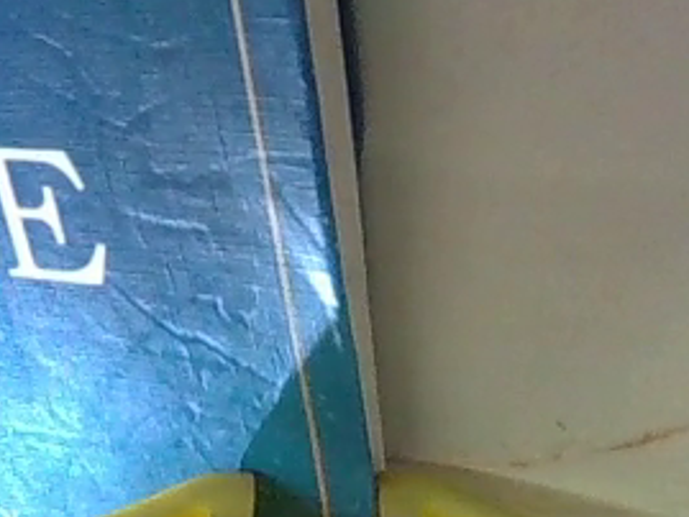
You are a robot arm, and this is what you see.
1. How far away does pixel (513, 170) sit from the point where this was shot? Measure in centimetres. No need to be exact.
approximately 8 cm
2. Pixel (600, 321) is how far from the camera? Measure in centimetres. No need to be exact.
approximately 9 cm
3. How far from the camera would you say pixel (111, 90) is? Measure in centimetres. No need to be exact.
approximately 8 cm
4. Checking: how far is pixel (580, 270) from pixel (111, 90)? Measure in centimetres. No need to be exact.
approximately 4 cm
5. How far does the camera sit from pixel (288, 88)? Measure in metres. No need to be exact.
approximately 0.08 m
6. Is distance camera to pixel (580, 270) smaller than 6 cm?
no
